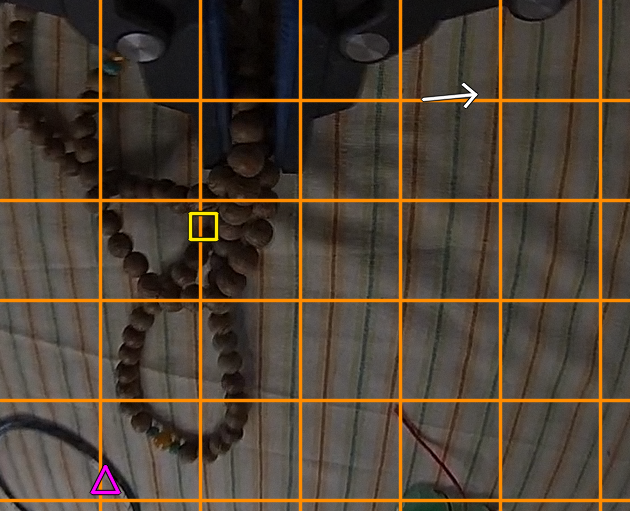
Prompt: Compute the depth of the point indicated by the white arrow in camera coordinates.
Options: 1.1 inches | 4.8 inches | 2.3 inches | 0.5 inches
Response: 4.8 inches

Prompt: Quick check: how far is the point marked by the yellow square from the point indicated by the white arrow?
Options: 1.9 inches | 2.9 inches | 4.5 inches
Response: 2.9 inches

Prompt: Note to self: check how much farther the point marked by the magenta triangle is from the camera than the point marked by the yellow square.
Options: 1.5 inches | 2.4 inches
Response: 1.5 inches

